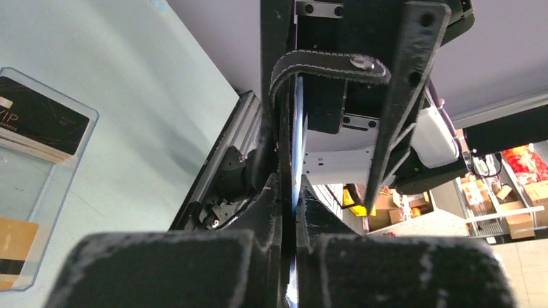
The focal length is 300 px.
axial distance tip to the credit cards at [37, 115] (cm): 14.3
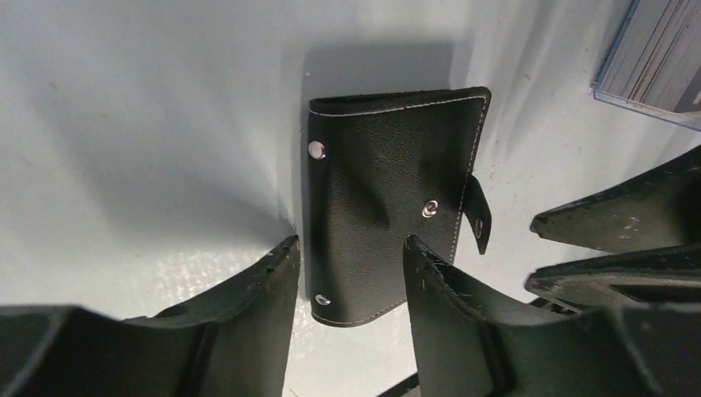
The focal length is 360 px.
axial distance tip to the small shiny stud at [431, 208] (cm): 2.0
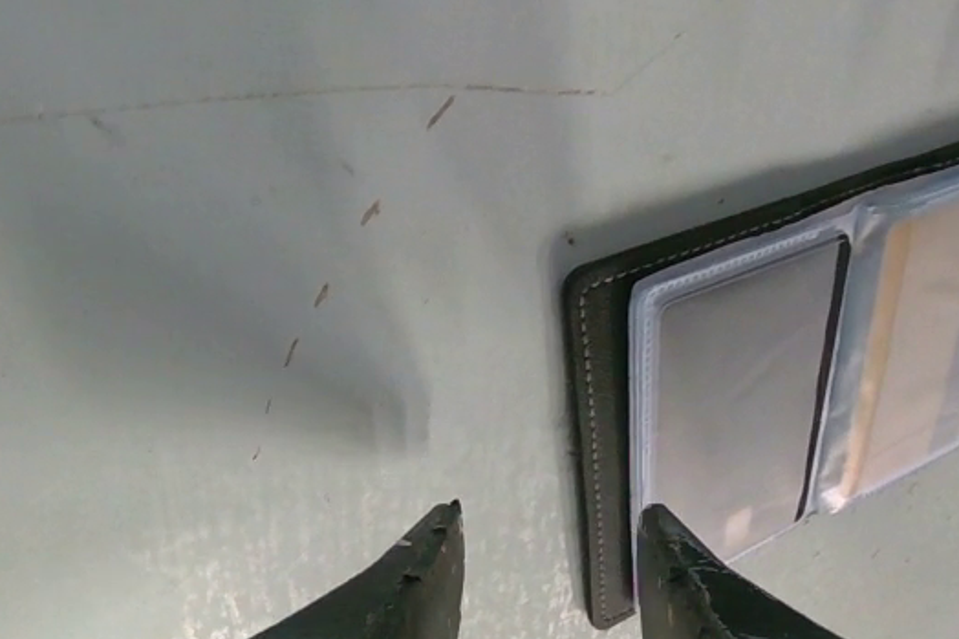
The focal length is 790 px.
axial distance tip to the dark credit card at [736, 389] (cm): 4.1
